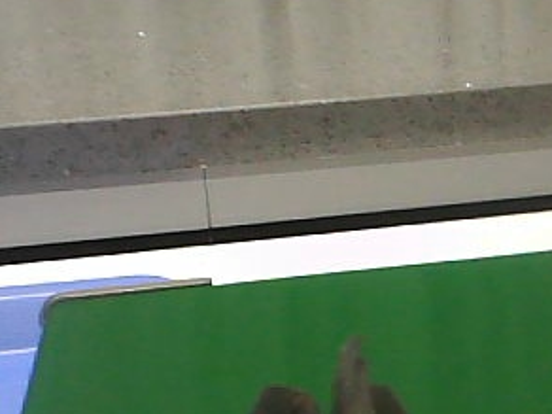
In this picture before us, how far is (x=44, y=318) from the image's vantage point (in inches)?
16.86

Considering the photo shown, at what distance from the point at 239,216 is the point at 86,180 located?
10.0cm

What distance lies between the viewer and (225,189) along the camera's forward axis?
60.8 centimetres

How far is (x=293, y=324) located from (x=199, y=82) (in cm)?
26.5

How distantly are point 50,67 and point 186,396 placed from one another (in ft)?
1.231

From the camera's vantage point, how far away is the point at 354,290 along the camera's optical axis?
43.3cm

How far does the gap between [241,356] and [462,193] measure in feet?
0.922

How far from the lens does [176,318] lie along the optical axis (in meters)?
0.422

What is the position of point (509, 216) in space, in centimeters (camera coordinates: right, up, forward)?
(16.1, -0.6, 62.9)

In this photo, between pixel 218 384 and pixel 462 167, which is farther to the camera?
pixel 462 167

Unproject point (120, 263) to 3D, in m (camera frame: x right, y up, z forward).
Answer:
(-0.099, -0.036, 0.598)

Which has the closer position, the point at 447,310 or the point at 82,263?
the point at 447,310

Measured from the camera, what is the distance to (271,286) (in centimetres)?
44.2

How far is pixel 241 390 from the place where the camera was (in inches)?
14.69

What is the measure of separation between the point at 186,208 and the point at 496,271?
24.1 centimetres

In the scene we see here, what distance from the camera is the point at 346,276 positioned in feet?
1.464

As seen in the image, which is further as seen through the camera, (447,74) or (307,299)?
(447,74)

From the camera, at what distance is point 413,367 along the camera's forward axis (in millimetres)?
375

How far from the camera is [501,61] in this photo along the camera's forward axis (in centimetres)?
64.5

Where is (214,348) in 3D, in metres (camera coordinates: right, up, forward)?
(-0.026, -0.061, 0.400)

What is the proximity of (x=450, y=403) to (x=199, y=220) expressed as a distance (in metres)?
0.296
